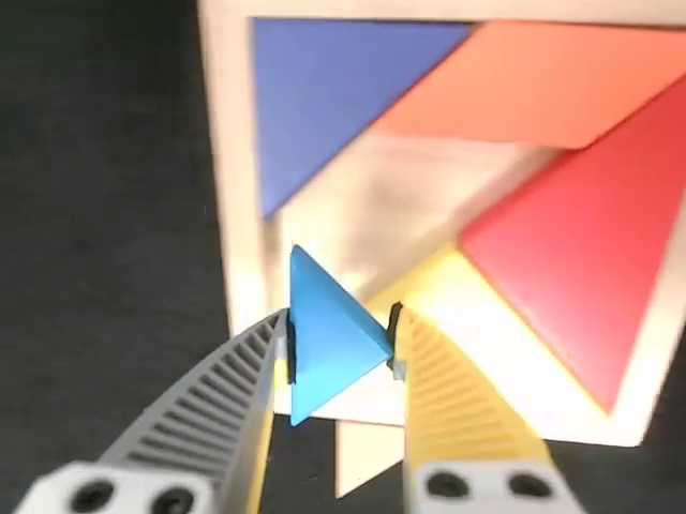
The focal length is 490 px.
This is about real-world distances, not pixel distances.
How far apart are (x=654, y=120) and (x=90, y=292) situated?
0.522ft

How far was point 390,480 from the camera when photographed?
0.554 ft

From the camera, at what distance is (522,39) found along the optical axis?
106 mm

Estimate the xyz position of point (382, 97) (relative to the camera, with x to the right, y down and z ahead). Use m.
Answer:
(0.012, -0.036, 0.116)

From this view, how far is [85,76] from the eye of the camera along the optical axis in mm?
127

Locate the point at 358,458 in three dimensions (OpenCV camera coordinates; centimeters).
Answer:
(0.9, 7.0, 16.4)

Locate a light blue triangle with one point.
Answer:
(327, 347)

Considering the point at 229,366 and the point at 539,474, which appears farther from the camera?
the point at 229,366

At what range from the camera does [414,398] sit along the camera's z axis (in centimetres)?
9.5

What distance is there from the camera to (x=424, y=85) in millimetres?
111

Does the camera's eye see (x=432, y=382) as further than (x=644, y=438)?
No

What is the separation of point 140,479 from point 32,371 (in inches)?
4.84

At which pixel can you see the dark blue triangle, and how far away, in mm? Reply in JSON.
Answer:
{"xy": [333, 96], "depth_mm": 118}

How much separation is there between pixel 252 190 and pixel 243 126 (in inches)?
0.65

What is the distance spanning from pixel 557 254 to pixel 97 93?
125 millimetres

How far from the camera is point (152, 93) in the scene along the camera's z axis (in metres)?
0.13

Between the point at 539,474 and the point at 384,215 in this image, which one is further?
the point at 384,215

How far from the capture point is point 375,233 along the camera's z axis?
0.429 ft

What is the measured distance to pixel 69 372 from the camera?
0.17m
